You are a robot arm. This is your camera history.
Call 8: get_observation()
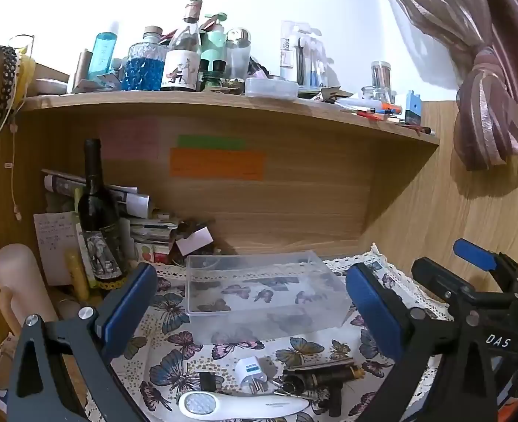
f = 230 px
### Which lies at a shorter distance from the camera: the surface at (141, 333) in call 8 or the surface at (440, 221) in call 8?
The surface at (141, 333) in call 8.

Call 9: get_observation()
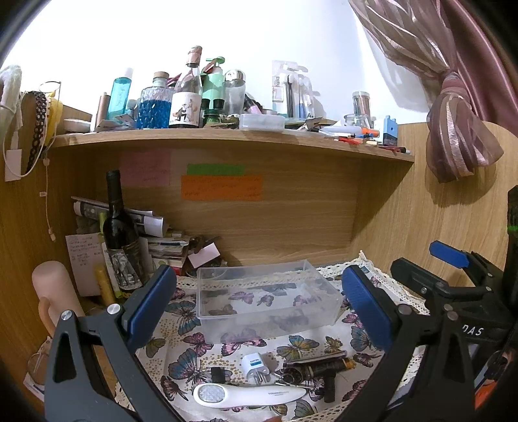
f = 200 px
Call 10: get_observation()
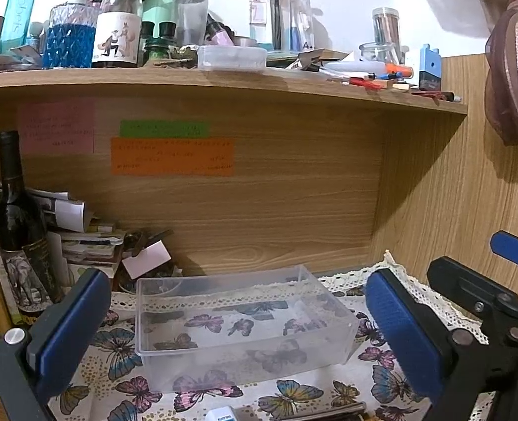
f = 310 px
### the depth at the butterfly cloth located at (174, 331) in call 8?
0.301 metres.

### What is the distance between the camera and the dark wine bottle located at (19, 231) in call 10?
0.268 metres.

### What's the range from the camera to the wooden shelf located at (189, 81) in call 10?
0.259 metres.

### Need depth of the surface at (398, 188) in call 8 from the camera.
0.475 metres.

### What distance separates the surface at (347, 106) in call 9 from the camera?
0.527 metres.

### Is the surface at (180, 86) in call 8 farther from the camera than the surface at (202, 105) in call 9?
No.

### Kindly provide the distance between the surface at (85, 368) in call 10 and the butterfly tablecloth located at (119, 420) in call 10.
0.096 metres.

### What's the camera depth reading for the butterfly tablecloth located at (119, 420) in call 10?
0.238 metres.

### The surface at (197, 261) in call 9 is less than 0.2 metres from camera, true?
No.

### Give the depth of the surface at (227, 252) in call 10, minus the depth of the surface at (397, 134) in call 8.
0.244 metres.

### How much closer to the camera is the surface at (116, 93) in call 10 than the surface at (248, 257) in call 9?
0.186 metres.

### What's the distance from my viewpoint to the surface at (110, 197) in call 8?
0.298 metres.

